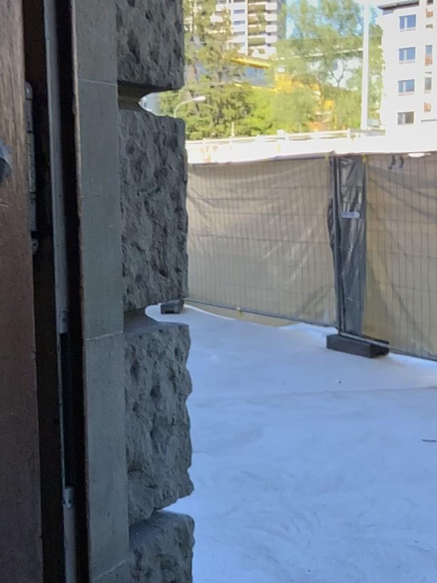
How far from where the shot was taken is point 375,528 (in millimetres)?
4147

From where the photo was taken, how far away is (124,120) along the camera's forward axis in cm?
204

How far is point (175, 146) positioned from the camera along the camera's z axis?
221cm

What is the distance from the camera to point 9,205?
1295 millimetres

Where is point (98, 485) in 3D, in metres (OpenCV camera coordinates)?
(-0.24, 0.39, 1.82)

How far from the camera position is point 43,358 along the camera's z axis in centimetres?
140

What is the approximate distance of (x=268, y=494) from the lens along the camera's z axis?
4688 mm

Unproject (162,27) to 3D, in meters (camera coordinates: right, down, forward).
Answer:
(-0.13, -0.59, 2.07)

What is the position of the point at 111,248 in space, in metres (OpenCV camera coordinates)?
(-0.23, -0.09, 1.92)

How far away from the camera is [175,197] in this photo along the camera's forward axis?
221 cm

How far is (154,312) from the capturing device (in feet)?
7.02

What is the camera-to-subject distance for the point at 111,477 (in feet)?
6.19
